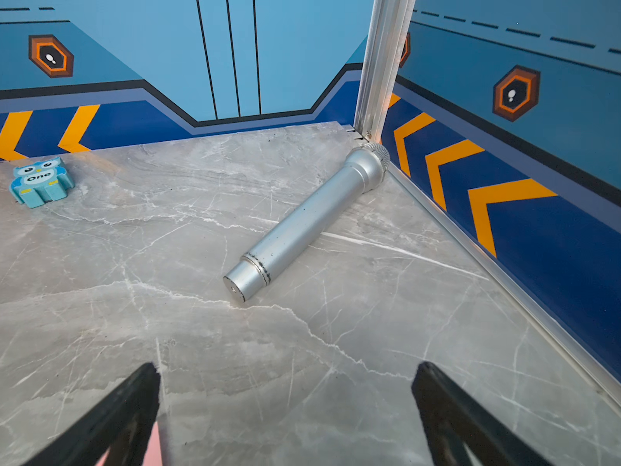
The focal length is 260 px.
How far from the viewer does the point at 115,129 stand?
370 mm

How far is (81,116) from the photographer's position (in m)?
0.34

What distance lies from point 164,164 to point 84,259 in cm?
16.2

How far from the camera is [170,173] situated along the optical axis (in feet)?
1.09

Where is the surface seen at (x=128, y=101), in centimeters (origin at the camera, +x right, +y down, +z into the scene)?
(-26.7, -18.0, 35.5)

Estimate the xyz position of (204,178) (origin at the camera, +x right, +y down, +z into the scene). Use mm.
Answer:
(-139, -66, 327)

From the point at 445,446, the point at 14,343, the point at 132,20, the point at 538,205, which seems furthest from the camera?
the point at 132,20

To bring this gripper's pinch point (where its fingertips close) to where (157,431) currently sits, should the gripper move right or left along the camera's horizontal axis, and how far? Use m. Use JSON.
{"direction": "left", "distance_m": 0.082}

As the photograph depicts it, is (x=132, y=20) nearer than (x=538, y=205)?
No

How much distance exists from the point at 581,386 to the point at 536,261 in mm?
125

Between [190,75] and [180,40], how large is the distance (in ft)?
0.13

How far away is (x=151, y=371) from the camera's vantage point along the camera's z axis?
88 mm

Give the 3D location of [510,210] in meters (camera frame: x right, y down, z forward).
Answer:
(0.213, -0.023, 0.301)

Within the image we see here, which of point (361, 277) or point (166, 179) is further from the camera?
point (166, 179)

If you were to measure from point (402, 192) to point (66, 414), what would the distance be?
1.164 ft

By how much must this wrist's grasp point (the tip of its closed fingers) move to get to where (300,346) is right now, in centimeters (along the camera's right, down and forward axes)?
(0.0, 2.8, 9.7)

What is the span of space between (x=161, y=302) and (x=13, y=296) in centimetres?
12.5

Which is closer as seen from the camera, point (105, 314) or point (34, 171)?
point (105, 314)

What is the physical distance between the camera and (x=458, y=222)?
0.37m

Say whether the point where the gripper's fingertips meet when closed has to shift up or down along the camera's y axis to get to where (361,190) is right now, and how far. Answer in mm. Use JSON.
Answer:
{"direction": "up", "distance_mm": 93}

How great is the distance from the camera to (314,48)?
0.41 meters

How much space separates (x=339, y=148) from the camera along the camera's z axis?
15.89 inches

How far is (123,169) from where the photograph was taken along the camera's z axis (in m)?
0.33

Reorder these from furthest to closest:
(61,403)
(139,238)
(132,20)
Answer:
(132,20) > (139,238) > (61,403)

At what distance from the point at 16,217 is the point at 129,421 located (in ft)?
1.08

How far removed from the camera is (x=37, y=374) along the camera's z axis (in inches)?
6.36

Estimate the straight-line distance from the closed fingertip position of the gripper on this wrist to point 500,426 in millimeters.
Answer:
61
